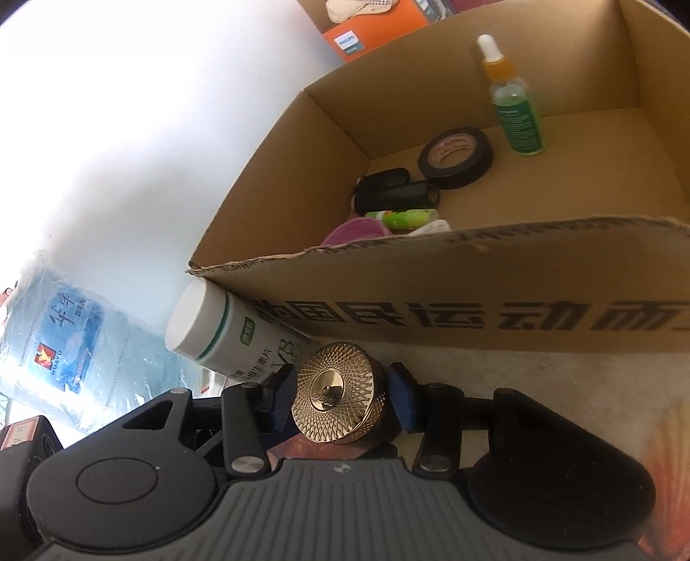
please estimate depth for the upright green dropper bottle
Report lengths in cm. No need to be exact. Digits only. 17
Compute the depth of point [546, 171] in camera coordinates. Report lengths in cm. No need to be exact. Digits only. 18
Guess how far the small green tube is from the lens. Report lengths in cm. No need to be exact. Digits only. 23
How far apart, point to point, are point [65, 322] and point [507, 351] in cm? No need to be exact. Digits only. 56
